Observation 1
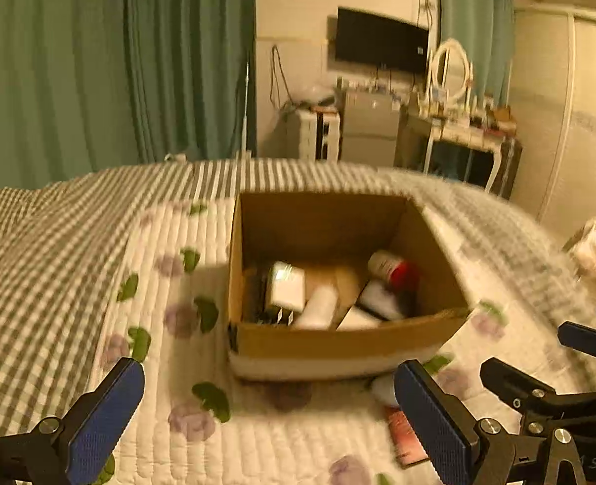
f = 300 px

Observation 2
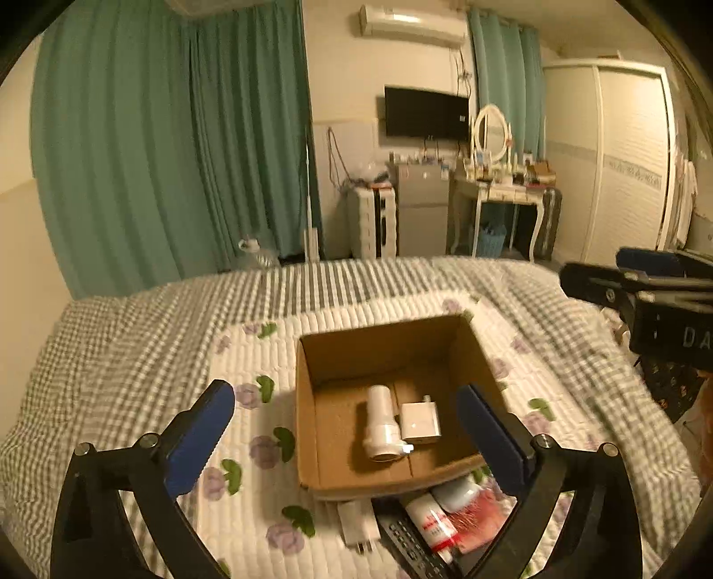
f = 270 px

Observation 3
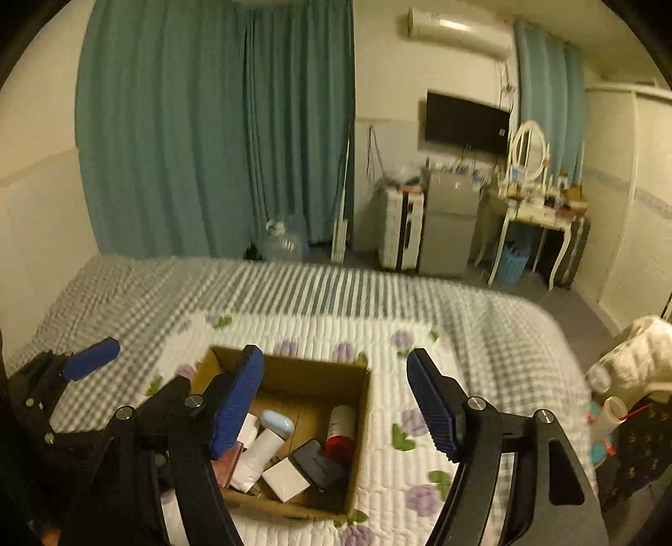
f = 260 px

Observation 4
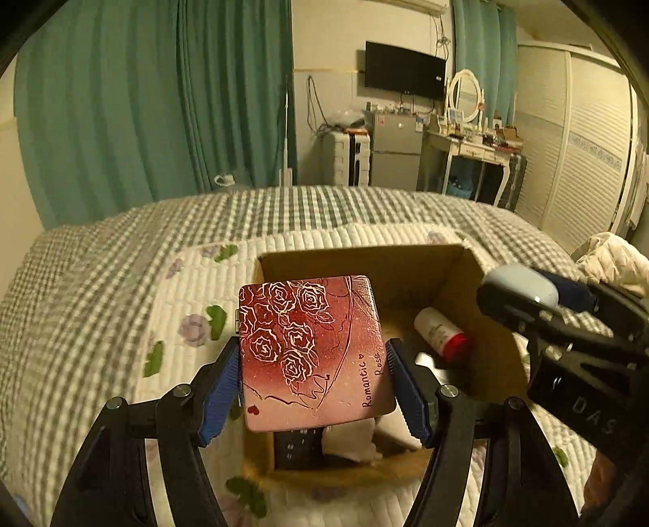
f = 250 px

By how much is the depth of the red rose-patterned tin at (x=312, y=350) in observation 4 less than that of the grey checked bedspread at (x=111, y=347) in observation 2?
11.4 inches.
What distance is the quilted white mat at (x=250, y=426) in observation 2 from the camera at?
13.2 inches.
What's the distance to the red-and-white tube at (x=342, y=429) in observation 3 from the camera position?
11.3 inches.
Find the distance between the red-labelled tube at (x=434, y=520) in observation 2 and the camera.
8.7 inches.
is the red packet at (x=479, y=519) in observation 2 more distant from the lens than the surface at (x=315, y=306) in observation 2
No.
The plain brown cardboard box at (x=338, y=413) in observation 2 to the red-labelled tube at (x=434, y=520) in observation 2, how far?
7.7 inches.
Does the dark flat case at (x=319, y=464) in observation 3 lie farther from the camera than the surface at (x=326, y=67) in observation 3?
No.
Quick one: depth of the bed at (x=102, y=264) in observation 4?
12.1 inches.
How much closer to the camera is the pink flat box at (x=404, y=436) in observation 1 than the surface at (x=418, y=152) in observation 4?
55.0 inches.
